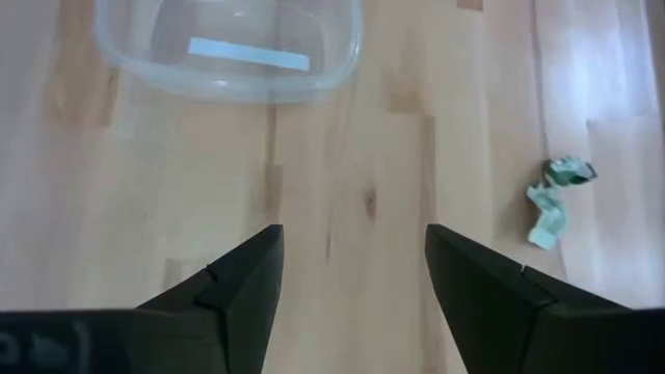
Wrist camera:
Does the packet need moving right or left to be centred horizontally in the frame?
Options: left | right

left

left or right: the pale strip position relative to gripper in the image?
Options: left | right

left

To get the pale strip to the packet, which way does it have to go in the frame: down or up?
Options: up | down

down

